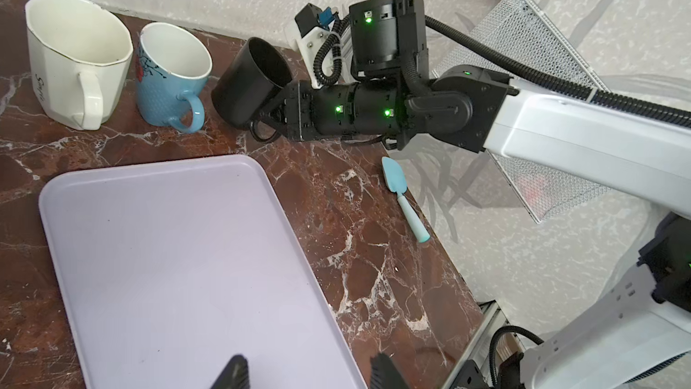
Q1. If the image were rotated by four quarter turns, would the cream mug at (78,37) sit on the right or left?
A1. left

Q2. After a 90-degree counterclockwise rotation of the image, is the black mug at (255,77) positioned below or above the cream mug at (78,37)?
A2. above

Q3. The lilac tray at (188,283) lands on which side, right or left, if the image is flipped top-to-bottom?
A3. left

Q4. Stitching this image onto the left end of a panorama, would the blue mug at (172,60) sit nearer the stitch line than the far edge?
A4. no

